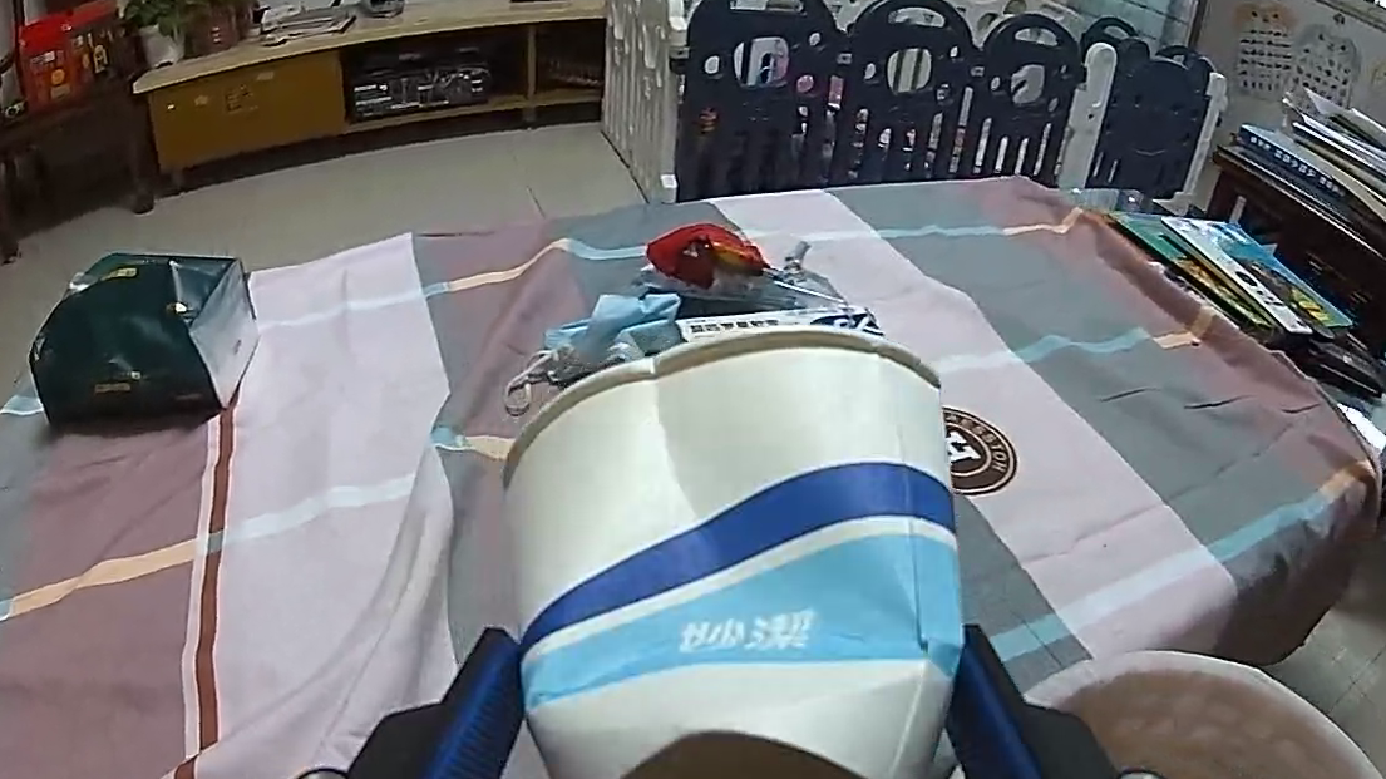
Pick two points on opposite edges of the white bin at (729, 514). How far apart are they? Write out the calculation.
Real size ≈ 6.6 cm
Edges: (521, 626), (958, 583)
Size in pixels = √((958 − 521)² + (626 − 583)²) = 439 px
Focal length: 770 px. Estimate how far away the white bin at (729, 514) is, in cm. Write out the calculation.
Distance = focal length × real size ÷ size in pixels = 770 × 6.6 ÷ 439 = 11.6 cm
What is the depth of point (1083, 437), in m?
0.470
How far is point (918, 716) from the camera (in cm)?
9.8
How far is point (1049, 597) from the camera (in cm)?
36.6
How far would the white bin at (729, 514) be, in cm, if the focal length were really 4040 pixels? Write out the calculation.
Distance = focal length × real size ÷ size in pixels = 4040 × 6.6 ÷ 439 = 60.7 cm
